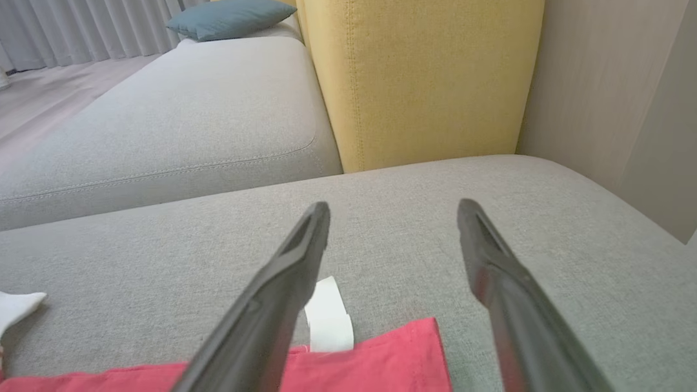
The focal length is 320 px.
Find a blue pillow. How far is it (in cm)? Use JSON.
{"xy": [221, 19], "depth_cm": 133.6}
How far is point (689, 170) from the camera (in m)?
0.431
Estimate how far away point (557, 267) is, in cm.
24.6
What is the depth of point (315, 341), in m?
0.183
